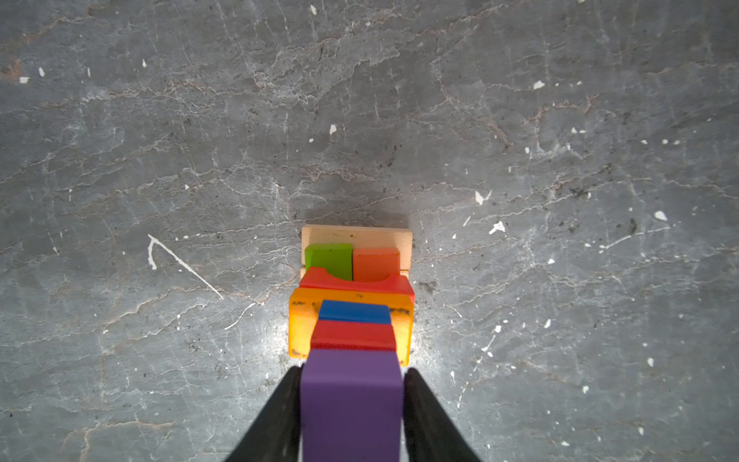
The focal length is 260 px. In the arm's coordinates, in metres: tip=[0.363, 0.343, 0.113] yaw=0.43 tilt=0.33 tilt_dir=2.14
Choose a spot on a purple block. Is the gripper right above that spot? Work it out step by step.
Purple block: at (351, 399)
Going straight down, the gripper lands at: (351, 378)
Offset right in the image ≈ 0.001 m
Offset up in the image ≈ 0.006 m, after correcting for the viewing angle (in raw pixels, the point is below the landing spot)
Image right, in the arm's axes = (cos(yaw), sin(yaw)) = (cos(0.43), sin(0.43)) = (0.909, 0.417)
Image up, in the arm's axes = (-sin(yaw), cos(yaw)) = (-0.417, 0.909)
Move = offset right · image right + offset up · image up = 0.001 · (0.909, 0.417) + 0.006 · (-0.417, 0.909) = (-0.002, 0.006) m
New position = tip + move = (0.363, 0.343) + (-0.002, 0.006) = (0.361, 0.349) m
Distance to move = √((-0.002)² + 0.006²) = 0.006 m
Lined up (within 0.02 m)? 0.006 < 0.02, so yes
